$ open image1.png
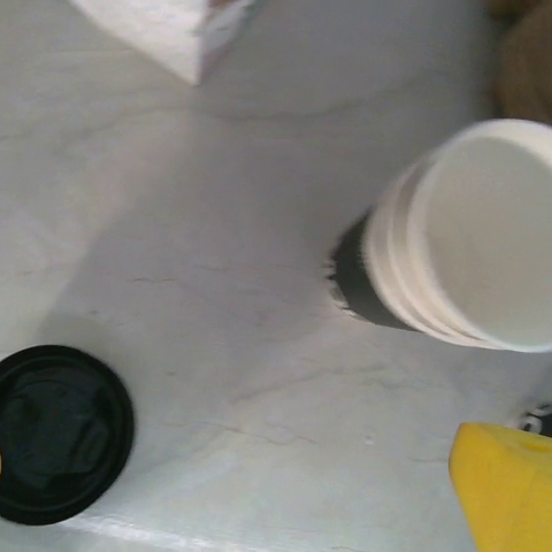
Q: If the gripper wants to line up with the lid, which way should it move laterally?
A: Left.
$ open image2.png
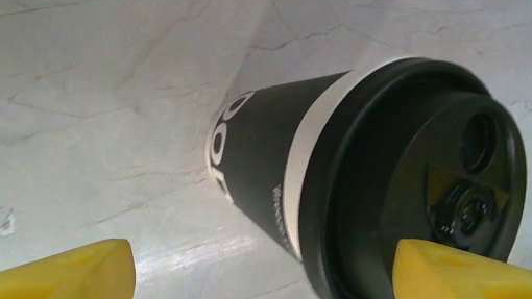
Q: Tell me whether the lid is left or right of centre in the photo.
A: Right.
